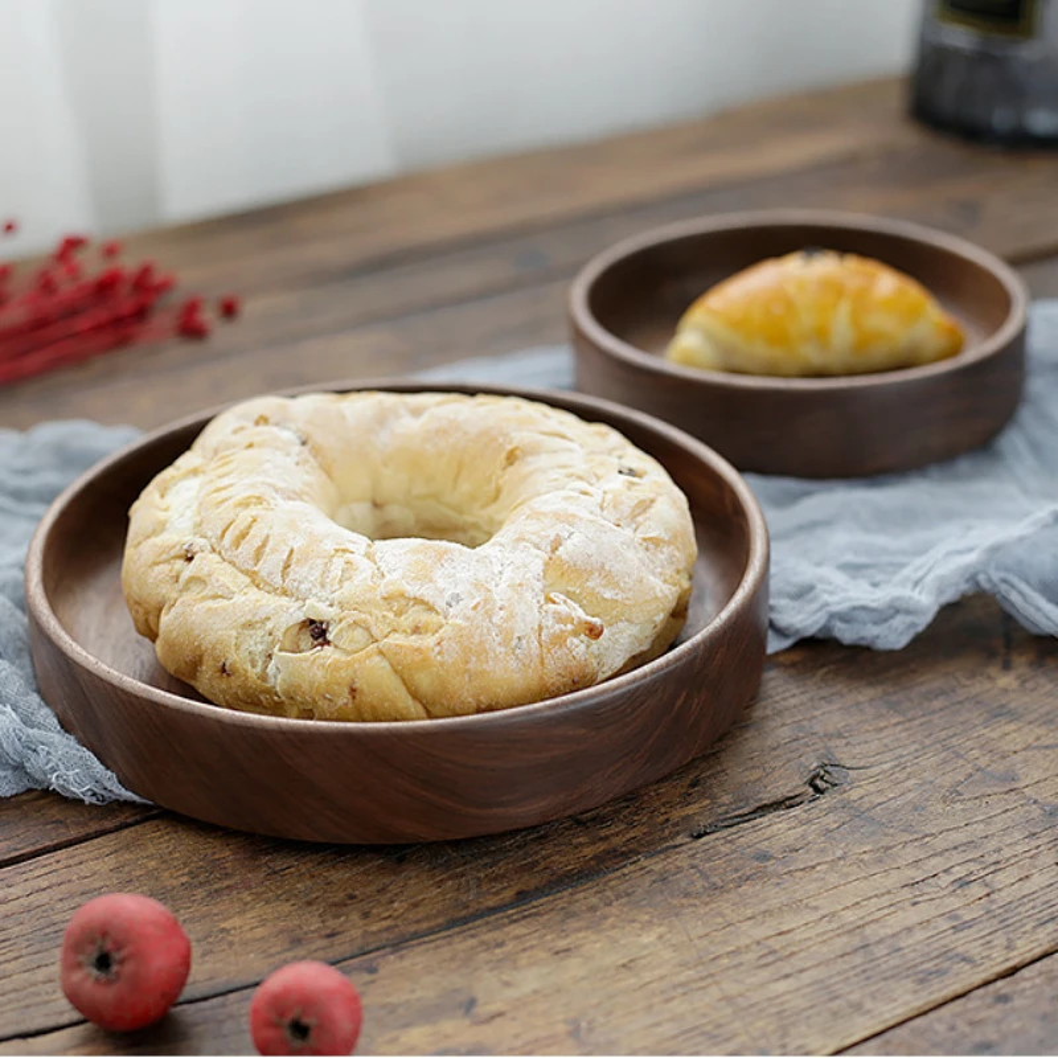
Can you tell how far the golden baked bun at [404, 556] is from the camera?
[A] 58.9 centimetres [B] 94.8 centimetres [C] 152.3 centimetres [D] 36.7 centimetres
[A]
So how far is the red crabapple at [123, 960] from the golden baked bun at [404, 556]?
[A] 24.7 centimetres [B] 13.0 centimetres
[B]
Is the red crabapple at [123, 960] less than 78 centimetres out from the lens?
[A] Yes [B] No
[A]
